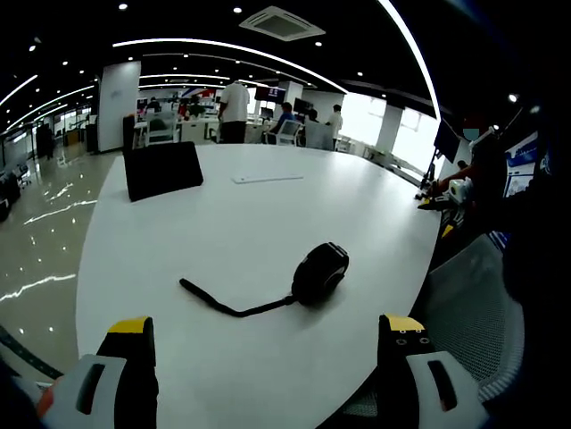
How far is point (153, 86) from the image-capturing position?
4172mm

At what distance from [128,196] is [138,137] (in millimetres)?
3692

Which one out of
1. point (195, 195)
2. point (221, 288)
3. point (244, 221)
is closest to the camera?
point (221, 288)

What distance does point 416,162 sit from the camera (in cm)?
386.8

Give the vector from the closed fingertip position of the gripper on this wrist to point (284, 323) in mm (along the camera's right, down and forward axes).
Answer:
(9, 74, 119)

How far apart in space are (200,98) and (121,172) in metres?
6.372

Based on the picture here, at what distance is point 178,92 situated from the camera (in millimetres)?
4571

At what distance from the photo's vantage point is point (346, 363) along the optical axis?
19.1cm

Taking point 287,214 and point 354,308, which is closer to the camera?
point 354,308

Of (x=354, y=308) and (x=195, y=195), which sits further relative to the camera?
(x=195, y=195)

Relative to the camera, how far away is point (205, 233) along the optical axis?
0.357m

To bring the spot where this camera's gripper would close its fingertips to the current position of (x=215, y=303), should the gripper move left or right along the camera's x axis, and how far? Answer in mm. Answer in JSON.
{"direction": "left", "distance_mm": 84}

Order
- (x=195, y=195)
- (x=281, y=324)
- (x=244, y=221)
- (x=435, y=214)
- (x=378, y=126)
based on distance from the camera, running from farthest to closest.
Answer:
(x=378, y=126)
(x=435, y=214)
(x=195, y=195)
(x=244, y=221)
(x=281, y=324)

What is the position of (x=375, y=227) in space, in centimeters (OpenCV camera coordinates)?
(30.2, 0.4, 51.6)

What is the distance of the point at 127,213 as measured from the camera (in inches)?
13.83

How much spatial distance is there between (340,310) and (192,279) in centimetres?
23.4

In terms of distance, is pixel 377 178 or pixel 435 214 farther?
pixel 377 178

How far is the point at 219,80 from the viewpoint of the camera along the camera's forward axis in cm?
506.6

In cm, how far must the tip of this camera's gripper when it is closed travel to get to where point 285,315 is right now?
14.8

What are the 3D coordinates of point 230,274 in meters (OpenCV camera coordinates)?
(-0.070, 0.077, 0.288)

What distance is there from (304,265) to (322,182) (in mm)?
558

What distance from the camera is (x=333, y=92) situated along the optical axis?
5112 millimetres

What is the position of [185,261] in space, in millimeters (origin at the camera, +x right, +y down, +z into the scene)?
(-149, 59, 289)

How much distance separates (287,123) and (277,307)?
297.7 cm

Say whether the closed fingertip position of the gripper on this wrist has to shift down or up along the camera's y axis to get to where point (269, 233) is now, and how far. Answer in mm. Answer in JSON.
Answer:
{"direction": "up", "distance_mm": 43}

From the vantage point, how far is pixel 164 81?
432.5 cm

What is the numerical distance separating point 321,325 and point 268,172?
60.1cm
